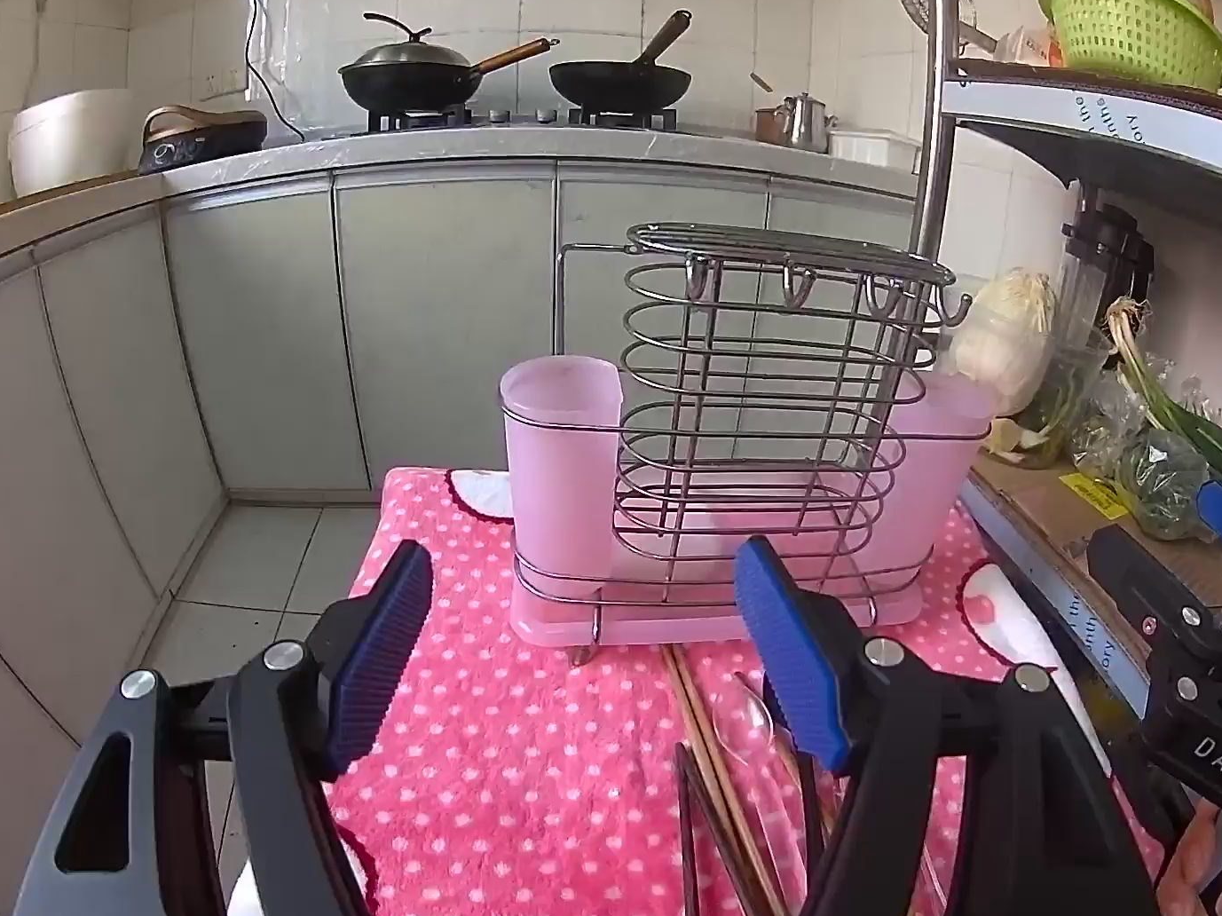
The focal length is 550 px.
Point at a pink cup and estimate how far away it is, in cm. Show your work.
Position in the image: (559, 471)
Edges: (510, 482), (615, 471)
Apparent span = √((615 - 510)² + (482 - 471)²) = 106 px
Physical span ≈ 5.3 cm
Depth = focal length × physical span / apparent span = 550 × 5.3 / 106 = 27.5 cm
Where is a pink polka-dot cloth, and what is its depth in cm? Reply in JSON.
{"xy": [510, 804], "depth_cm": 21.7}
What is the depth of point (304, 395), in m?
0.99
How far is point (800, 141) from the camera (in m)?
1.12
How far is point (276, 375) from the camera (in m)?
0.96
